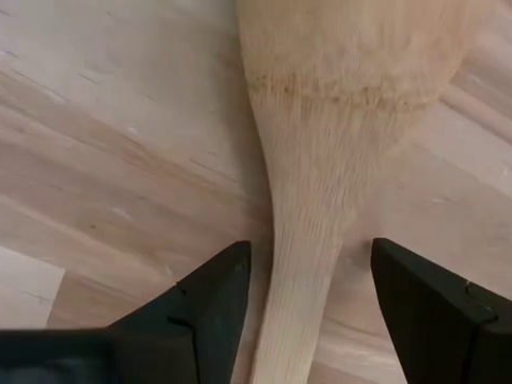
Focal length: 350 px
how much do we translate the arm in the plane at right angles to the fingers to target the wooden spoon at [346, 127]
No need to be exact.
Right by 5 millimetres; up by 40 millimetres
Camera distance of the wooden spoon at [346, 127]? No need to be exact.
86 millimetres
